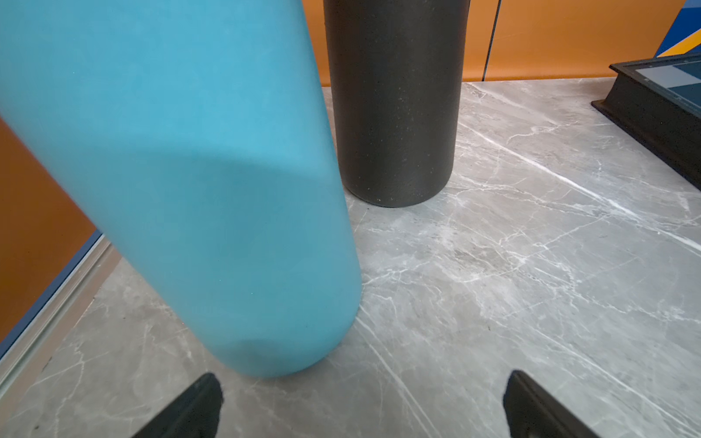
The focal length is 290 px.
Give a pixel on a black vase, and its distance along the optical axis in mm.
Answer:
(396,83), 166 mm

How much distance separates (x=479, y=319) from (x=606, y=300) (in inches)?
3.12

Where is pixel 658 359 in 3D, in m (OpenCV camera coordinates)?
(0.164, 0.070, 0.147)

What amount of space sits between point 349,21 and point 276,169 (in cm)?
11.1

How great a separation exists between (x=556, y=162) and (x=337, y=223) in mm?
233

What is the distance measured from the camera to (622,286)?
0.571ft

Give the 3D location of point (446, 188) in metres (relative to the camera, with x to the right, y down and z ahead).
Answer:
(0.083, -0.025, 0.247)

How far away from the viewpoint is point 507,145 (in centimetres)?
27.6

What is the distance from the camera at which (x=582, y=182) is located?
0.233m

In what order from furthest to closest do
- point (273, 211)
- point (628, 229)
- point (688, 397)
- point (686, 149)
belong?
point (686, 149) > point (628, 229) > point (688, 397) > point (273, 211)

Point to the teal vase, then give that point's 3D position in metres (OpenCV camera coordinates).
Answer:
(191, 159), at (-0.038, -0.013, 0.073)

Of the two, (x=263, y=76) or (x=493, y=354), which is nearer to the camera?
(x=263, y=76)

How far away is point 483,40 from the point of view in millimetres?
368

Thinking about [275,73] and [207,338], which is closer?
[275,73]

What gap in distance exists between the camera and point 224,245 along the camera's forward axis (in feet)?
0.300

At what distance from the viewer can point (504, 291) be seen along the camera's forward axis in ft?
0.596

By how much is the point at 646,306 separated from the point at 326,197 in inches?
7.89

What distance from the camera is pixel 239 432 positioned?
0.494 feet

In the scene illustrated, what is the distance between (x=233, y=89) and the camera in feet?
0.231
